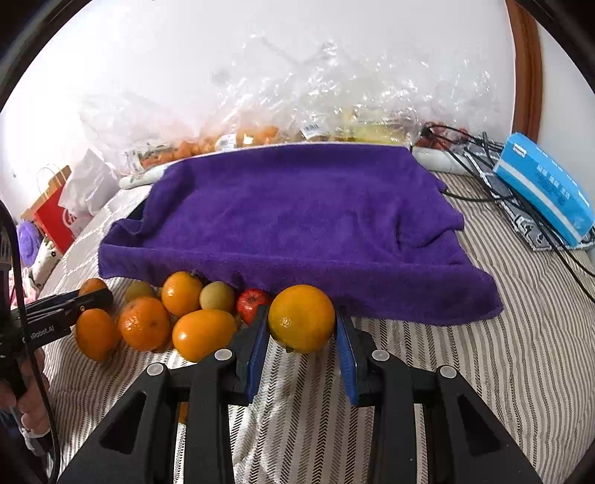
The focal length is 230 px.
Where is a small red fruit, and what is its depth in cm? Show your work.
Pixel: (248, 301)
Edges: (240, 315), (262, 290)
Span in pixels = sqrt((262 - 240)**2 + (315 - 290)**2) = 33 px
Actual span ~ 2.1 cm
Depth = focal length * actual span / span in pixels = 230 * 2.1 / 33 = 14.6 cm
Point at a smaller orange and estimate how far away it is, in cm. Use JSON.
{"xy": [143, 321], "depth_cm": 12.1}
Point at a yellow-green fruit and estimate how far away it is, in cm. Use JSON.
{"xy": [218, 295], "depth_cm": 14.4}
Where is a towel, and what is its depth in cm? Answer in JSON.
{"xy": [358, 222], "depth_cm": 19.5}
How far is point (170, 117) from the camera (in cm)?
35.3
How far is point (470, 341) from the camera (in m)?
0.112
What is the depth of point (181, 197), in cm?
28.0
